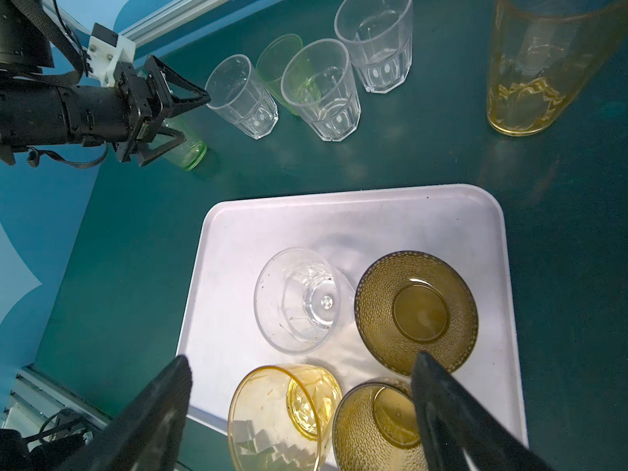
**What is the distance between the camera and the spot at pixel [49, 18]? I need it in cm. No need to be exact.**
about 21 centimetres

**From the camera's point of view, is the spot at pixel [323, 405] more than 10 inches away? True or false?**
false

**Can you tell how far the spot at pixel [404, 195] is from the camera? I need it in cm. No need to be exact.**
about 31 centimetres

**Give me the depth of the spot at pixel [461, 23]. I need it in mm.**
about 342 millimetres

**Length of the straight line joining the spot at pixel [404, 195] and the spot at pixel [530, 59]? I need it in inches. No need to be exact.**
about 6 inches

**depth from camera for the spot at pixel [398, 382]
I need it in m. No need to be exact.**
about 0.21 metres

